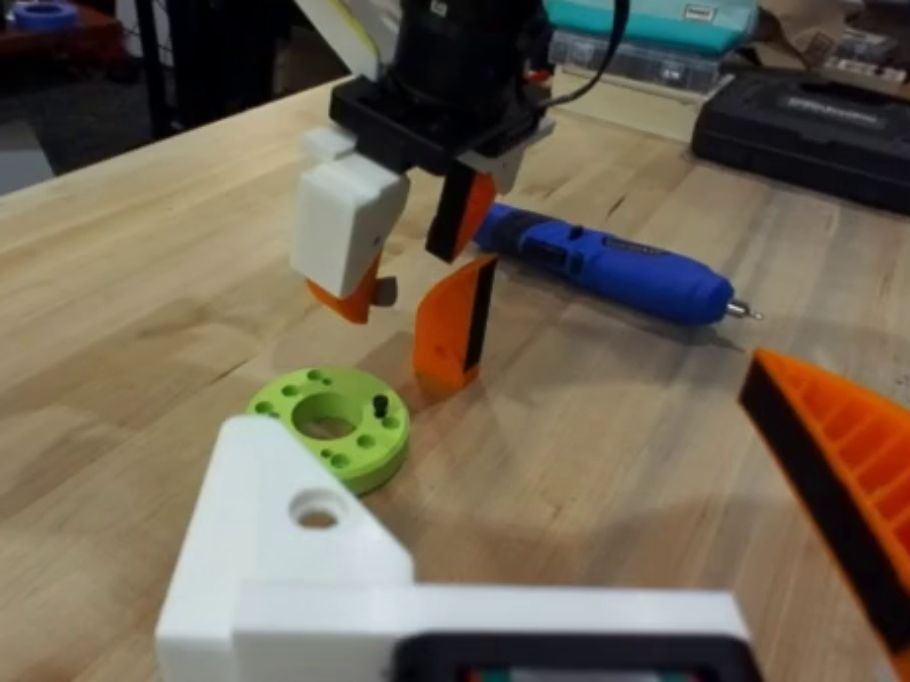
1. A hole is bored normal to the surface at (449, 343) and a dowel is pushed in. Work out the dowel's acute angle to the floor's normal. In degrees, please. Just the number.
89
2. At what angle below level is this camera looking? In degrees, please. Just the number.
37
